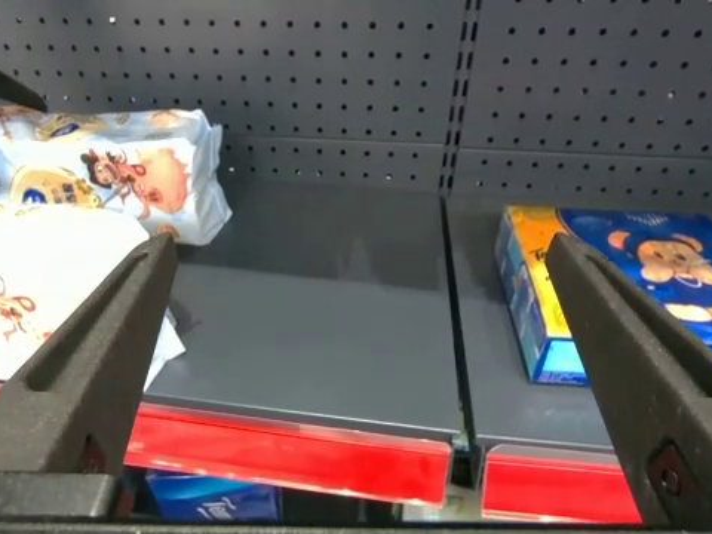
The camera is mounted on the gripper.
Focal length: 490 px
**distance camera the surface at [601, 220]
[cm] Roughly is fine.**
about 40 cm

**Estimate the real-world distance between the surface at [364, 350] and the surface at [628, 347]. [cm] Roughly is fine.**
about 26 cm

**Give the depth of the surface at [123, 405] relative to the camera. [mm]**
about 88 mm

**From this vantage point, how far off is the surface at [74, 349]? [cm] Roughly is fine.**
about 8 cm

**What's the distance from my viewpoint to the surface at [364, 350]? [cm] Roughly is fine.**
about 35 cm

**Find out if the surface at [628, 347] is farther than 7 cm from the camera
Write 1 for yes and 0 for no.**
1

